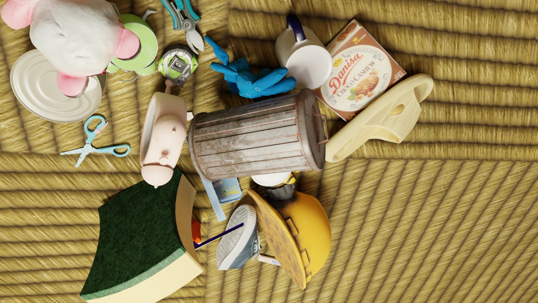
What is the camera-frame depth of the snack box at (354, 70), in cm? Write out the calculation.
Edges: (322, 102), (381, 45)
Physical size across the view ≈ 15.3 cm
Size in the image = √((381 - 322)² + (102 - 45)²) = 82 px
Focal length ≈ 390 px
Distance = focal length · physical size / size in the image = 390 · 15.3 / 82 = 72.8 cm
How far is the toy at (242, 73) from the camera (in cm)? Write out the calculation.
Edges: (208, 43), (295, 79)
Physical size across the view ≈ 15.5 cm
Size in the image = √((295 - 208)² + (79 - 43)²) = 94 px
Distance = focal length · physical size / size in the image = 390 · 15.5 / 94 = 64.3 cm
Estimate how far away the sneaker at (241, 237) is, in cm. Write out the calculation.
Edges: (239, 205), (239, 268)
Physical size across the view ≈ 14.9 cm
Size in the image = 268 - 205 = 63 px
Distance = focal length · physical size / size in the image = 390 · 14.9 / 63 = 92.2 cm
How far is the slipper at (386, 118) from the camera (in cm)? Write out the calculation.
Edges: (327, 161), (431, 77)
Physical size across the view ≈ 26.2 cm
Size in the image = √((431 - 327)² + (161 - 77)²) = 134 px
Distance = focal length · physical size / size in the image = 390 · 26.2 / 134 = 76.3 cm
